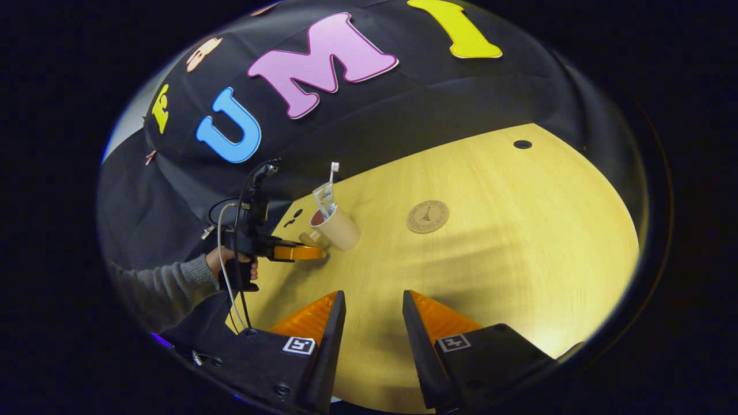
- what is distance of the surface at (365, 216) to the camera
- 468 mm
- Tell me the distance from the viewpoint to the surface at (435, 238).
- 307 mm
- Tell me which of the surface at (427, 329) and the surface at (505, 172) is more distant from the lens.
- The surface at (505, 172)
- Estimate the camera's range to the surface at (318, 109).
- 451 mm
- How far back from the surface at (418, 255) is the surface at (273, 123) along the optical axis?
- 183 mm
- Using depth, how far is the surface at (418, 255) from the surface at (365, 216)?
- 206 mm
